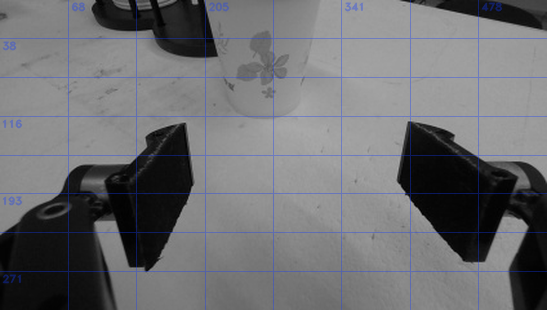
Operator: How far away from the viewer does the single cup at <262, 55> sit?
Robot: 6.1 inches.
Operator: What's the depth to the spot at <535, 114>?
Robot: 7.6 inches.
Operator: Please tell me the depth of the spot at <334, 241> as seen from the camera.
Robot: 5.1 inches.
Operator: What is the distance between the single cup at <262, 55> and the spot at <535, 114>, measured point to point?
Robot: 7.7 inches.
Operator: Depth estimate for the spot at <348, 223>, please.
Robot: 5.3 inches.
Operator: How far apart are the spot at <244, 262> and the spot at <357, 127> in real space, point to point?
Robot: 4.4 inches.
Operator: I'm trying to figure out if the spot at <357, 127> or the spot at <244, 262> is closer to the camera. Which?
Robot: The spot at <244, 262>.
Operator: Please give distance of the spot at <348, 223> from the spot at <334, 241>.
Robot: 0.5 inches.
